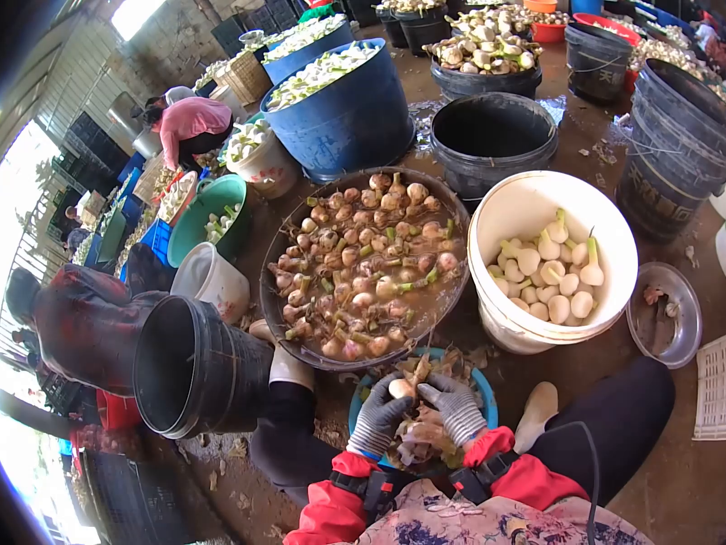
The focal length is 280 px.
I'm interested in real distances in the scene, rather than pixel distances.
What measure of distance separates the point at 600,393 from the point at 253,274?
55.13 inches

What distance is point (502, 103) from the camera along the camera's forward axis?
613 mm

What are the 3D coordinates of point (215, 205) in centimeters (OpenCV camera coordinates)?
(-87.3, -38.9, 145.7)

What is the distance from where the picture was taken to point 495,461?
0.989ft

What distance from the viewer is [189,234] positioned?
142.4 centimetres

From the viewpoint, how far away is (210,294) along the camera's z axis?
896 millimetres

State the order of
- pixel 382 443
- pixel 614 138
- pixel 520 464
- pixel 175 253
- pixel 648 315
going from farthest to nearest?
1. pixel 175 253
2. pixel 614 138
3. pixel 648 315
4. pixel 382 443
5. pixel 520 464

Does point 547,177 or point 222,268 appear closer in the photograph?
point 547,177

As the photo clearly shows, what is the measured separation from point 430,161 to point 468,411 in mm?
957

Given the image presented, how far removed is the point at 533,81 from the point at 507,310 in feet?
2.380

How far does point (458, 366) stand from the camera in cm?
58.8

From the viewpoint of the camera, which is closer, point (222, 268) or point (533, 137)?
point (533, 137)

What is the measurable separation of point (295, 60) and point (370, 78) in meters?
0.738

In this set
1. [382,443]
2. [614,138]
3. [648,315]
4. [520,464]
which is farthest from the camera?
[614,138]

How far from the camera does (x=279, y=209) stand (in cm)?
145.6

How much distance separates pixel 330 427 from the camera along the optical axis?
747 mm

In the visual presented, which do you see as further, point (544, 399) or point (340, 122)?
point (340, 122)

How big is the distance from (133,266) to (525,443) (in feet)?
4.853

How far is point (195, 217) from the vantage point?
1.445m

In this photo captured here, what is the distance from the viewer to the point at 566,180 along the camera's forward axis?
1.360 ft

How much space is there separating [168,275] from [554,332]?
142.3 centimetres

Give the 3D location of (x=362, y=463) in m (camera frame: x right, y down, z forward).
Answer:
(-0.009, 0.292, 0.360)

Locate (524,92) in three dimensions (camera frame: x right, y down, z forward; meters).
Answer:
(0.457, -0.545, 0.604)
